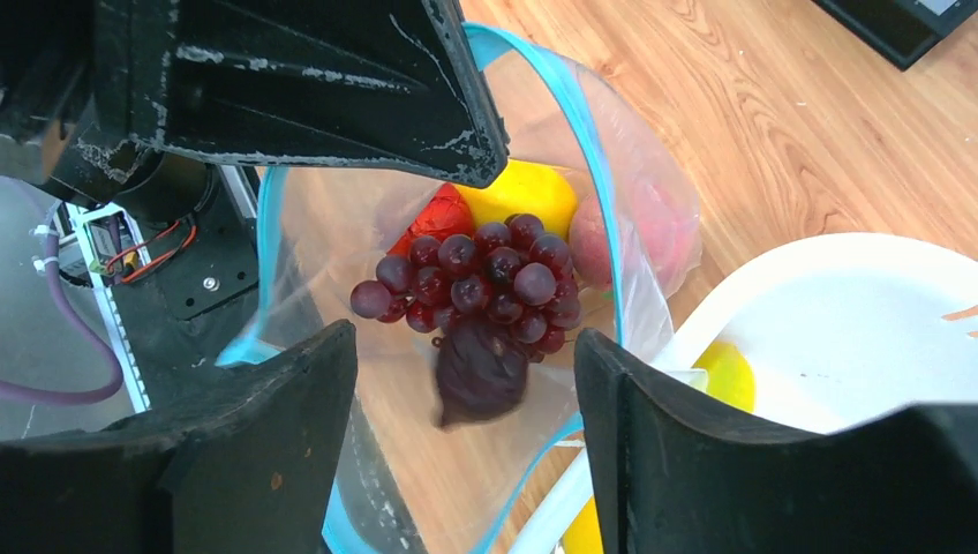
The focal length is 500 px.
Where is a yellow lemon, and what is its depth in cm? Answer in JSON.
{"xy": [531, 189], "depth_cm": 31.3}
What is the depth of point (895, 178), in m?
0.372
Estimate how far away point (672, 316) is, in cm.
34.9
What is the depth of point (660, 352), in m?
0.196
